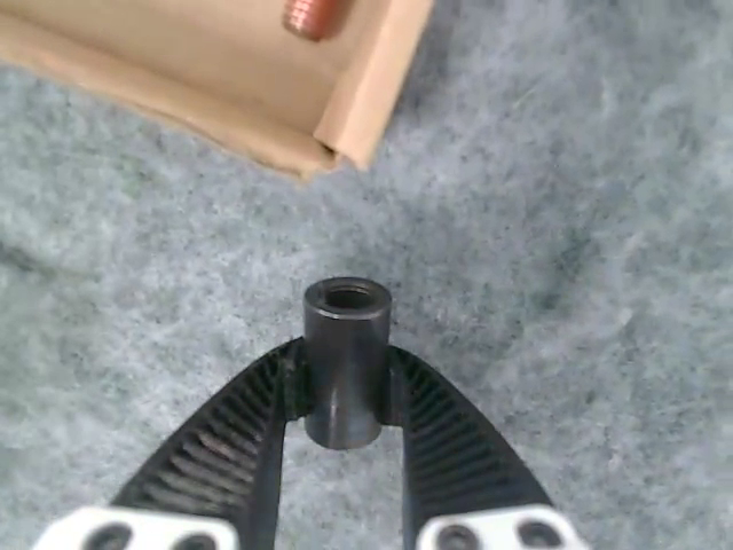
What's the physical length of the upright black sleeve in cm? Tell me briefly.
Probably 3.8cm.

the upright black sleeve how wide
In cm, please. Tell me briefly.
Best guess: 1.8cm.

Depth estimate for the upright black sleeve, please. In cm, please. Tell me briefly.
10.5cm, roughly.

